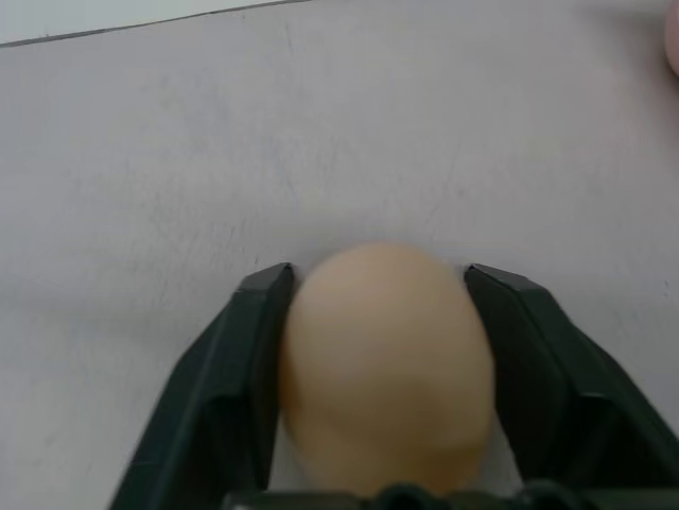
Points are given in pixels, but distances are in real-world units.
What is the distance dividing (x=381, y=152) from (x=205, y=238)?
58mm

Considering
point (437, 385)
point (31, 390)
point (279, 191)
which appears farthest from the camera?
point (279, 191)

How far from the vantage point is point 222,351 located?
0.063m

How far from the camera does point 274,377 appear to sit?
7.2cm

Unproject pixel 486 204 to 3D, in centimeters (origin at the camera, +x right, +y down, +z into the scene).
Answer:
(4.2, -1.5, 11.9)

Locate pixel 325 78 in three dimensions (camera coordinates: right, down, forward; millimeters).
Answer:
(-5, -60, 140)

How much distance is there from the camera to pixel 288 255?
11.1cm

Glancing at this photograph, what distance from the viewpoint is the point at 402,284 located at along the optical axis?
78 millimetres

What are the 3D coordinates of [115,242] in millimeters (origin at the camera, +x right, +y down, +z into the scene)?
(-61, -4, 113)

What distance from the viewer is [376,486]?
0.066 meters

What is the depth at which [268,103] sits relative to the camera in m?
0.134

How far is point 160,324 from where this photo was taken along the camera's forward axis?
4.05 inches

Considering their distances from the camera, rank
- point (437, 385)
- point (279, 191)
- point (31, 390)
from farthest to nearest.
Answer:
1. point (279, 191)
2. point (31, 390)
3. point (437, 385)

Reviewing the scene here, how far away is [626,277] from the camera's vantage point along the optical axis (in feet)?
0.360

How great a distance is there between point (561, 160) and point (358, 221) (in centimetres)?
6.6

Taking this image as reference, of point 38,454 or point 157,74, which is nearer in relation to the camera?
point 38,454

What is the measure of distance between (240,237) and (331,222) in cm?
2.5

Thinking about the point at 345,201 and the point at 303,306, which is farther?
the point at 345,201

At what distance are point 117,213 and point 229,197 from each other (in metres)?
0.032

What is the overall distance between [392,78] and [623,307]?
0.322ft

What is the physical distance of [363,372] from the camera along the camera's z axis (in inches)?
2.72

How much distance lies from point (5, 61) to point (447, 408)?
17.4cm
